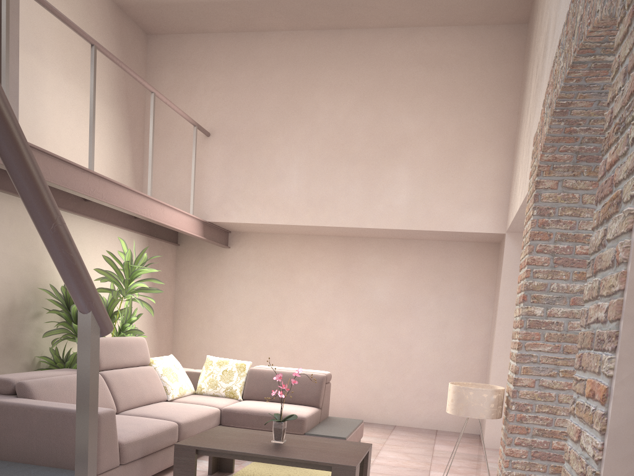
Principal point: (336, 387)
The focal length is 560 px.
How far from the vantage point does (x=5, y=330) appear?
4.61 meters

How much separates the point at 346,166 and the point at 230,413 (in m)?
3.00

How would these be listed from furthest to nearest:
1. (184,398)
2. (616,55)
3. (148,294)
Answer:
1. (148,294)
2. (184,398)
3. (616,55)

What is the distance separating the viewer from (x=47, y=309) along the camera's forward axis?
4850 millimetres

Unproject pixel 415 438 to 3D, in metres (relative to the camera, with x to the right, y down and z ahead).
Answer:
(0.87, 0.55, 6.18)

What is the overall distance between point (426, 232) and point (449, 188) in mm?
494

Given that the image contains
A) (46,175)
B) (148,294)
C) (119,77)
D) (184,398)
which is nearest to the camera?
(46,175)

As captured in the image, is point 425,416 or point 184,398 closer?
point 184,398

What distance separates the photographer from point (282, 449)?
12.2 feet

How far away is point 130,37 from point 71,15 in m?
0.98

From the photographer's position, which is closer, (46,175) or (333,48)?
(46,175)

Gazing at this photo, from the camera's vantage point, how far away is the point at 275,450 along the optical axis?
12.0 ft

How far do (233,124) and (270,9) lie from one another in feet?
3.84

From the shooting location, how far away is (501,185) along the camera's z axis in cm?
574

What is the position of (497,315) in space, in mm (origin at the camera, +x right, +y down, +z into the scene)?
(1670, -747, 5805)

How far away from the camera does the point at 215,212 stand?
639cm

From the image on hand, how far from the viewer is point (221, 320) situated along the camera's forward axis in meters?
7.23

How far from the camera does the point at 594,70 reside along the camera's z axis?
266 cm

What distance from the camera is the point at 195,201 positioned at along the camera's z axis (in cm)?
642

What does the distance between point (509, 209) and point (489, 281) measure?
112 cm

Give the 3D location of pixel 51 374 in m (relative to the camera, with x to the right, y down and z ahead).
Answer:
(-2.00, -0.10, 3.95)

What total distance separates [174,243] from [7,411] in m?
4.23

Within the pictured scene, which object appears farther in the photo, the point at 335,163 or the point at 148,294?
the point at 148,294
